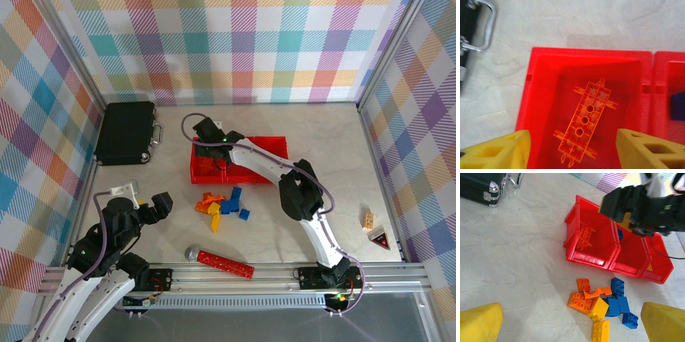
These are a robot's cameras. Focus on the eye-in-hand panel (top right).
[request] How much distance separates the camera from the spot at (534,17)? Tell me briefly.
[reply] From where the picture was taken, the spot at (534,17) is about 25.8cm away.
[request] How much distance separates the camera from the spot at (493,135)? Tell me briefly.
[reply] From where the picture was taken, the spot at (493,135) is about 22.9cm away.
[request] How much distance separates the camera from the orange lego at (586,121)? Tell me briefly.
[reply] From where the picture was taken, the orange lego at (586,121) is about 17.5cm away.
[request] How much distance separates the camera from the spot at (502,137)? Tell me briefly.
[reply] From where the picture was taken, the spot at (502,137) is about 7.8cm away.
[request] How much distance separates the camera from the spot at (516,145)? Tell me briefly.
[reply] From where the picture was taken, the spot at (516,145) is about 7.2cm away.
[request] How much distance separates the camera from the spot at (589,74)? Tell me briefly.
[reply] From where the picture was taken, the spot at (589,74) is about 17.5cm away.
